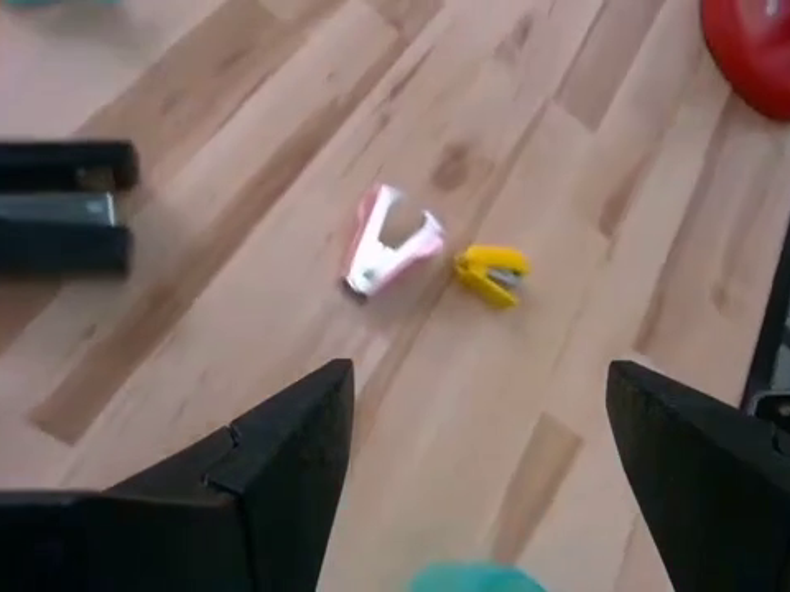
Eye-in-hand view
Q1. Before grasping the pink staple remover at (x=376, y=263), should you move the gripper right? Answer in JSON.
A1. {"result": false}

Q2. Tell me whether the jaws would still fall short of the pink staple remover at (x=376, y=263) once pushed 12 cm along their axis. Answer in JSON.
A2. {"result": true}

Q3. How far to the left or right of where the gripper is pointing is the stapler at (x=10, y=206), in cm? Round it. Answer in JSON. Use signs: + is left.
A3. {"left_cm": 17}

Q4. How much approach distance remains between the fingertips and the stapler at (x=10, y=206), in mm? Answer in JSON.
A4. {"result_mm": 106}

